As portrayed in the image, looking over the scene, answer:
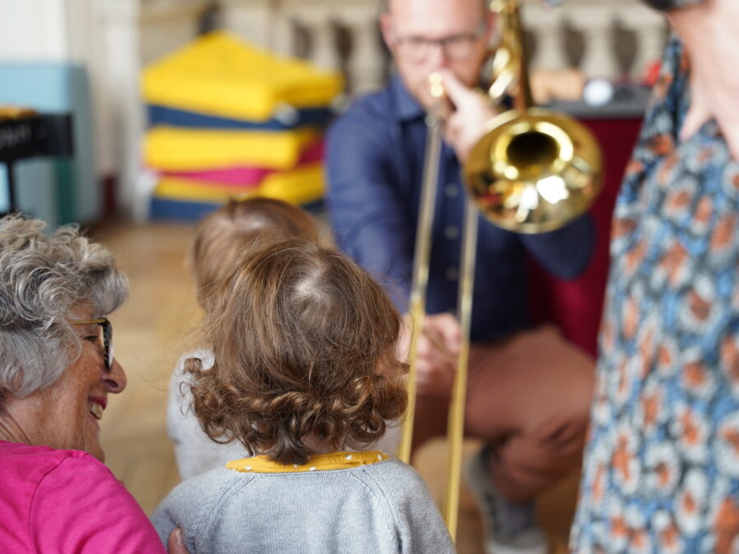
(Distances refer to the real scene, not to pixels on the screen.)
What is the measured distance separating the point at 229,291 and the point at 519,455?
3.58ft

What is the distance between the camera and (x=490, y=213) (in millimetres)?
1867

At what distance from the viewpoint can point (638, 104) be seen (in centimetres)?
257

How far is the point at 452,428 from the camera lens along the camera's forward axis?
1969mm

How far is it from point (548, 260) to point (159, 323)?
177 centimetres

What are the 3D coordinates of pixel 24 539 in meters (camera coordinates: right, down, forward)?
(-0.31, 0.24, 0.95)

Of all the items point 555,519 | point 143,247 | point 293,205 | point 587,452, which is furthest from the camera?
point 143,247

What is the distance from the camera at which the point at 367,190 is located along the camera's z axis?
2136 mm

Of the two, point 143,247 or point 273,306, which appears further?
point 143,247

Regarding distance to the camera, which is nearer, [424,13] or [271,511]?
[271,511]

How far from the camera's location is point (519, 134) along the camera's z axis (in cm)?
182

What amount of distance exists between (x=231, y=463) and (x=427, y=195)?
1066mm

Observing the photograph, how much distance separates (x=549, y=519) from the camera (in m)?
2.37

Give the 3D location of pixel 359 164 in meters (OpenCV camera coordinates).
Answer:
(-0.02, -0.23, 2.18)

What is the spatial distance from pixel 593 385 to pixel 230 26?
164 inches

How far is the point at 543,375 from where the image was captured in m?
2.10

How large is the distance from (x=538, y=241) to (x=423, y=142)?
1.25 ft

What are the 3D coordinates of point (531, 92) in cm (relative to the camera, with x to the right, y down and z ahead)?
(31, -35, 197)

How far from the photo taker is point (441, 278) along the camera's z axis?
2239 mm

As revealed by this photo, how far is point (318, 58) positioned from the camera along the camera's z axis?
599cm

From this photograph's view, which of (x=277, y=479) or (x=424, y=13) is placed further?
(x=424, y=13)

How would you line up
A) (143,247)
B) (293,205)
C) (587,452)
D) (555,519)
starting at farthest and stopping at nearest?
1. (143,247)
2. (555,519)
3. (293,205)
4. (587,452)

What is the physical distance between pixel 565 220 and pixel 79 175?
3144mm
